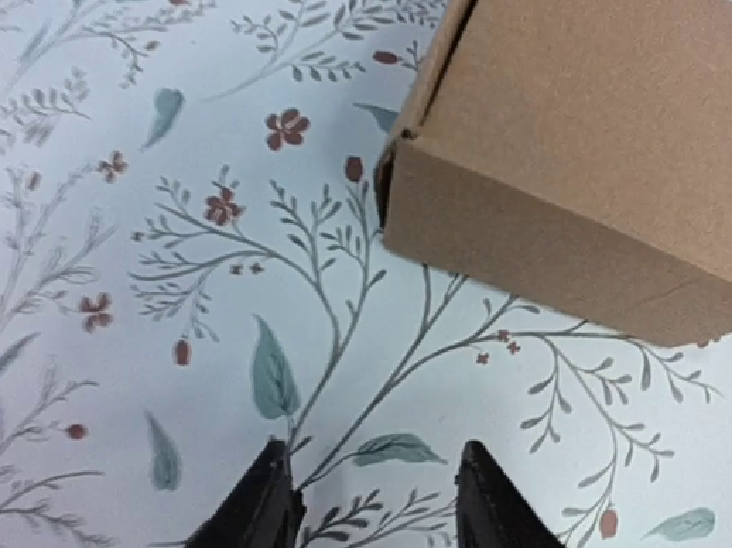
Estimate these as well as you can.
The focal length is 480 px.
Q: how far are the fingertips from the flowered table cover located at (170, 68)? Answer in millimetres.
roughly 163mm
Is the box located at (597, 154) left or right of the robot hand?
right
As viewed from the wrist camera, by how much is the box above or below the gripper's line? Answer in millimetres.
up: 58mm
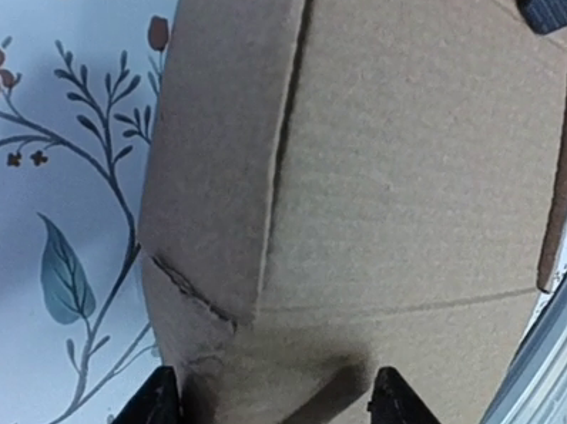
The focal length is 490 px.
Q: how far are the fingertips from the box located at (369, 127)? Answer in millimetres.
roughly 58mm
